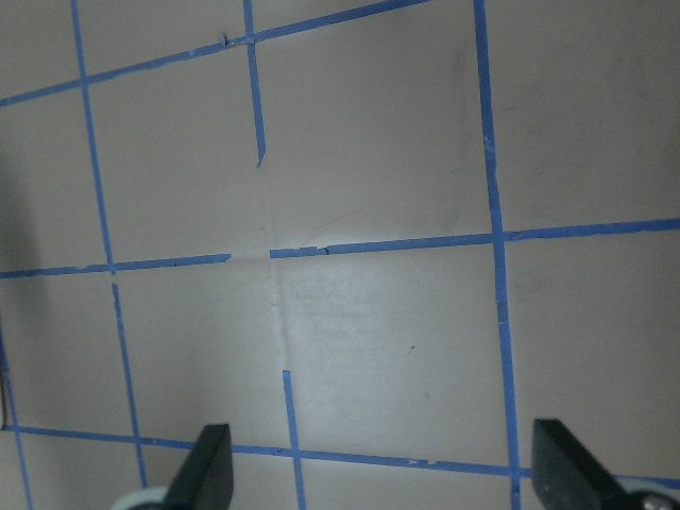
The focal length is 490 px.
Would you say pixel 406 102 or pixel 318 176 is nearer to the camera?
pixel 406 102

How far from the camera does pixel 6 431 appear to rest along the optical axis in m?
0.761

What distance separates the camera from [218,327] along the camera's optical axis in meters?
0.599

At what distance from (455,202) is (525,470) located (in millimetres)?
276

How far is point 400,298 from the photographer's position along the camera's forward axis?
1.691ft

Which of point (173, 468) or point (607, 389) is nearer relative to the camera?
point (607, 389)

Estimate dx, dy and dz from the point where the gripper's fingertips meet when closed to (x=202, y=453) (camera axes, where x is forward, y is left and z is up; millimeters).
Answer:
(-33, 48, 6)

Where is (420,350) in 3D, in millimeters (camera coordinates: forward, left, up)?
(515, -81, -99)

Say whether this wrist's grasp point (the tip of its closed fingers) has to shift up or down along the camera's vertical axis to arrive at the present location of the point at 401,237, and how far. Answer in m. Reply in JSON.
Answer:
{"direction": "up", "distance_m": 0.076}

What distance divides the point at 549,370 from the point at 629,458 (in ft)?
0.348

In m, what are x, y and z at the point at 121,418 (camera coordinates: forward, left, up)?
(0.673, 0.301, -0.223)

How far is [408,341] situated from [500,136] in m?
0.224

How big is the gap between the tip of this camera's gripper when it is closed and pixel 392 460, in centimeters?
41.9

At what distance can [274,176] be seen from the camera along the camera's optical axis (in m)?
0.549

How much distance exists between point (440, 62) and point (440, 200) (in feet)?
0.432

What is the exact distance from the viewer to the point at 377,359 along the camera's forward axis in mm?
533

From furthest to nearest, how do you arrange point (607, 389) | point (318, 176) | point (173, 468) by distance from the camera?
point (173, 468) > point (318, 176) > point (607, 389)

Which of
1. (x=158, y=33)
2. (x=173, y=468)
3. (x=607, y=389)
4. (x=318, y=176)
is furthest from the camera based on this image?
(x=173, y=468)

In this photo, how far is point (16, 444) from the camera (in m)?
0.758

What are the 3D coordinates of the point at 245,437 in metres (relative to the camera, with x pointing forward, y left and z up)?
(0.605, 0.118, -0.223)

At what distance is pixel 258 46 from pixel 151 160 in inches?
7.59

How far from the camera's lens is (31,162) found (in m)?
0.671

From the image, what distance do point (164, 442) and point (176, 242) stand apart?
0.883 ft

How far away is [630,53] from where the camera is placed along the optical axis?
419 mm

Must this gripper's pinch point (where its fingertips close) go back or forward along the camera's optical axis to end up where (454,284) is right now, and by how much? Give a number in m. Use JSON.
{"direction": "forward", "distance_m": 0.334}

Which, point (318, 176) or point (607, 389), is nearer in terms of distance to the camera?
point (607, 389)

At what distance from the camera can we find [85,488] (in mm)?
717
